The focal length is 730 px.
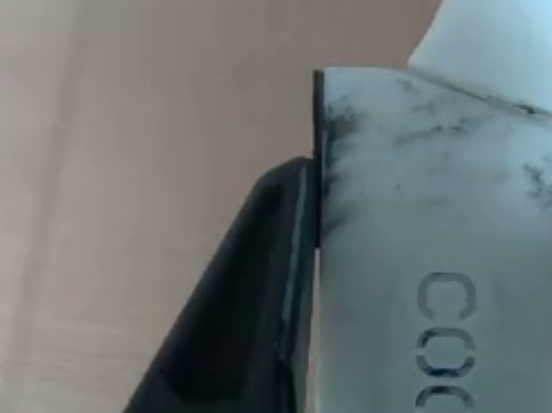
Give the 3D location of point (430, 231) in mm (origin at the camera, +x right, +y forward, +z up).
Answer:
(25, 114, -4)

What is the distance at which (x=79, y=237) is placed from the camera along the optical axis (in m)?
0.211

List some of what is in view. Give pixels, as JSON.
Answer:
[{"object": "blade", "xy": [450, 315]}]

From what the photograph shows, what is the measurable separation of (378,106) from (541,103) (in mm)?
28

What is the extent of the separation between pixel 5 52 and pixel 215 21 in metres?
0.064

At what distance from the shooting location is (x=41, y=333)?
203 millimetres

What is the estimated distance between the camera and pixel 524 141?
0.382ft

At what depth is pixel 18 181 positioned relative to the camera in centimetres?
21.9

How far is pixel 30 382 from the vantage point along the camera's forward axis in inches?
7.83

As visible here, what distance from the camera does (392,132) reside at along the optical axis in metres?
0.119

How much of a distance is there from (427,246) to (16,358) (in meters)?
0.130

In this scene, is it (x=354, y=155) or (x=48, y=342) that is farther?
(x=48, y=342)

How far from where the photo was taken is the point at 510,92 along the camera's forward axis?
11.8 centimetres

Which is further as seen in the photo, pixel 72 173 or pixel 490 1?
pixel 72 173

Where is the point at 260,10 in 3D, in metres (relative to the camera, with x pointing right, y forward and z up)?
(-0.004, 0.229, 0.061)

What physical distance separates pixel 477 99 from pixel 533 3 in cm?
2.1

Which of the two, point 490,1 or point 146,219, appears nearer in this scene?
point 490,1

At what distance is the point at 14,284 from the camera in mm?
208
